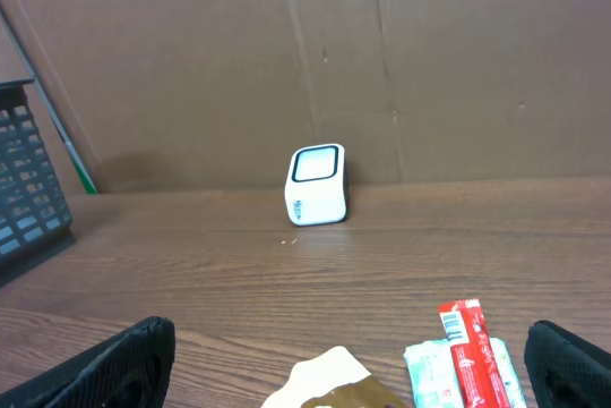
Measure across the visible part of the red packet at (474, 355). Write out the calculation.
True size ~ 2.7 cm
Edge pixels: (454, 362), (492, 350)
Size in the image = sqrt((492 - 454)**2 + (362 - 350)**2) = 40 px
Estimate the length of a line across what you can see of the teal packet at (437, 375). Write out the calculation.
True size ~ 3.1 cm
Edge pixels: (412, 382), (455, 371)
Size in the image = sqrt((455 - 412)**2 + (382 - 371)**2) = 44 px
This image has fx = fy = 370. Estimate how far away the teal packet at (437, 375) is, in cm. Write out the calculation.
Distance from the camera = focal length * true size / size in the image = 370 * 3.1 / 44 = 26.1 cm
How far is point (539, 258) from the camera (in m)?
0.390
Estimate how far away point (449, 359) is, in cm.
26.0
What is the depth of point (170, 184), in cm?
85.6
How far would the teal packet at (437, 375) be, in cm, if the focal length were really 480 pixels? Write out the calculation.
Distance from the camera = focal length * true size / size in the image = 480 * 3.1 / 44 = 33.8 cm
